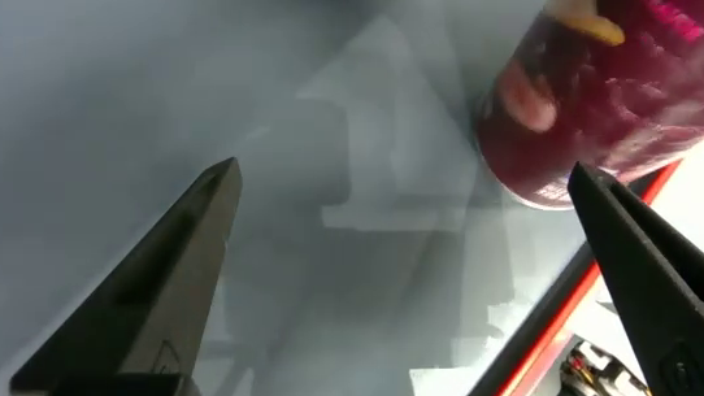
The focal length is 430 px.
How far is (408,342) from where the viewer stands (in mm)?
160

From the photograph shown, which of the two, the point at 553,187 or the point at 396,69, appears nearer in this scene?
the point at 553,187

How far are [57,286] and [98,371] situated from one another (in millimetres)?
128

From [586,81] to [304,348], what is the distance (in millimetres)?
129

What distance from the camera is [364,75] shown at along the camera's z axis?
0.613 feet

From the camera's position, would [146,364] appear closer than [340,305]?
Yes

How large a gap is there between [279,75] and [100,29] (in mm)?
85

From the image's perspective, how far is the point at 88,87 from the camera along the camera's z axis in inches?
7.47

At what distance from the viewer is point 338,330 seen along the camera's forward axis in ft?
0.531

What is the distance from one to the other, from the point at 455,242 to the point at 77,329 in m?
0.128

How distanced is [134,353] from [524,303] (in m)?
0.139

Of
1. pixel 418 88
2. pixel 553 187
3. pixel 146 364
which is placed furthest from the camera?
pixel 418 88

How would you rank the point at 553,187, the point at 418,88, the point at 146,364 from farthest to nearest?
the point at 418,88
the point at 553,187
the point at 146,364

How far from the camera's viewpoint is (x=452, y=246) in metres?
0.168

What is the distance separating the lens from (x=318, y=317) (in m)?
0.164

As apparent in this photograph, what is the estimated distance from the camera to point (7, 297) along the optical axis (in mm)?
170

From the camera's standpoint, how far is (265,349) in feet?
0.530

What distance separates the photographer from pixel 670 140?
0.103 meters

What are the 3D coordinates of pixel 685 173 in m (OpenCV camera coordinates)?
(0.148, -0.011, 0.179)

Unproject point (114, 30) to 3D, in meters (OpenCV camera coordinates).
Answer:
(-0.107, -0.076, 0.196)

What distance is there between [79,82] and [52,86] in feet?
0.038

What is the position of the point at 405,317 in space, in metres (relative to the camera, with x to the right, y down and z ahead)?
(0.021, 0.046, 0.162)

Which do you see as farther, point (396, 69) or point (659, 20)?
point (396, 69)
